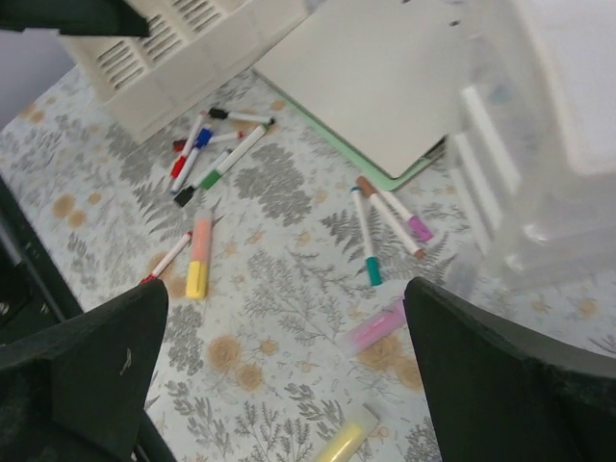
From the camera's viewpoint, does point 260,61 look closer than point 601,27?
No

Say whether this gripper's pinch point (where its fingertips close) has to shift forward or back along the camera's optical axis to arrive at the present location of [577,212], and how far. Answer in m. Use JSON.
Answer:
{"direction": "forward", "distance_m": 0.123}

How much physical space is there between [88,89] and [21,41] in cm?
14.8

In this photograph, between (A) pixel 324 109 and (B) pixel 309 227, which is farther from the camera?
(A) pixel 324 109

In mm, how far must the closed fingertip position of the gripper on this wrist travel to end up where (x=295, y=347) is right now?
322

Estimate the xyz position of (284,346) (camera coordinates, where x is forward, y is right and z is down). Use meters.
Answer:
(0.456, -0.026, 0.127)

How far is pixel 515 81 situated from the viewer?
0.904ft

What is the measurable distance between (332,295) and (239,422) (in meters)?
0.167

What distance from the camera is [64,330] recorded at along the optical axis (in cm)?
9.2

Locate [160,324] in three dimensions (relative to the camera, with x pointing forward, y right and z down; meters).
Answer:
(0.138, -0.050, 0.032)

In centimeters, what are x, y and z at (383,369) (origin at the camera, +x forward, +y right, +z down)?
(42.5, 7.6, 14.1)

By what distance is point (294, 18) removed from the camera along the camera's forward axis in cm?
64.2

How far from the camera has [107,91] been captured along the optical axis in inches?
25.67

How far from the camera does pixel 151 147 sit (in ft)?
2.032

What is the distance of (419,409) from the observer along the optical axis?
40.3 centimetres

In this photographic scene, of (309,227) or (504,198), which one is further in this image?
(309,227)

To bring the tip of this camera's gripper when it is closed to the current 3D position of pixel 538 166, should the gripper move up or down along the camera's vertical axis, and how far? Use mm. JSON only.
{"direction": "up", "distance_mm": 60}

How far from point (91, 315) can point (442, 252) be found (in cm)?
40.9

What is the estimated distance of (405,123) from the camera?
19.70 inches

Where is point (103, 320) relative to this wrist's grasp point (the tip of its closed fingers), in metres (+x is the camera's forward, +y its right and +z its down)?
(-0.051, -0.042, 0.002)

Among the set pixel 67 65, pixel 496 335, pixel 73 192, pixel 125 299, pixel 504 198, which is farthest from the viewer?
pixel 67 65

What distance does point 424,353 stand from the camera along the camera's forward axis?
0.426 feet

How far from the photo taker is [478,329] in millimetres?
95

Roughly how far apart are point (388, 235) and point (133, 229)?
34.5 cm

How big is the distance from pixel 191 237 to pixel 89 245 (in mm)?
162

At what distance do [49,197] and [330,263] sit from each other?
46.2cm

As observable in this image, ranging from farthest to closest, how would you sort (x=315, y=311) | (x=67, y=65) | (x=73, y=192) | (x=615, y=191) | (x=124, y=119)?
(x=67, y=65) > (x=73, y=192) > (x=124, y=119) > (x=315, y=311) > (x=615, y=191)
